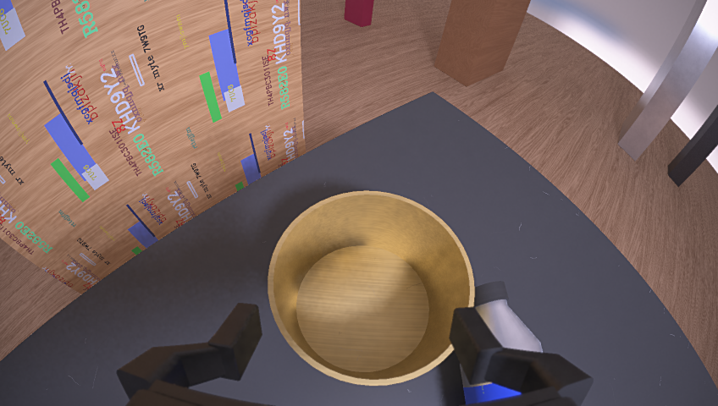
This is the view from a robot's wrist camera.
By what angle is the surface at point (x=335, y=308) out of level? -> 0°
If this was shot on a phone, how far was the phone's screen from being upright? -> 55°
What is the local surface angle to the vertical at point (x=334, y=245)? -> 12°
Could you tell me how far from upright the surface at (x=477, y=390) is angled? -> 19°
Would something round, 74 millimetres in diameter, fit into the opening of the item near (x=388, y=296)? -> yes
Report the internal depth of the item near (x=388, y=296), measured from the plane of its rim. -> 59 millimetres
